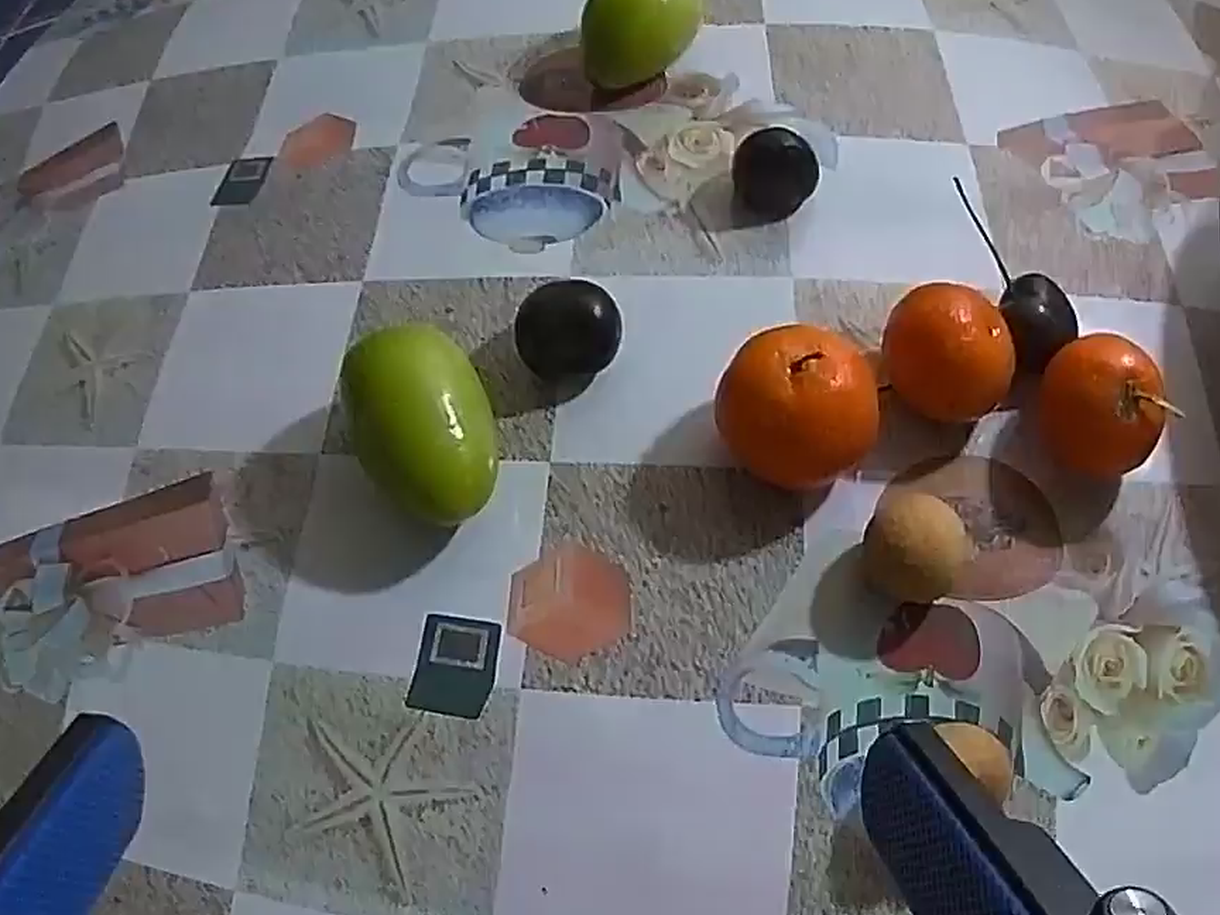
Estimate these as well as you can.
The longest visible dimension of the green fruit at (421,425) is 53 mm.
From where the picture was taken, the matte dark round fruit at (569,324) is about 226 mm away.
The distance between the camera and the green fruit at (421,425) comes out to 208 mm.
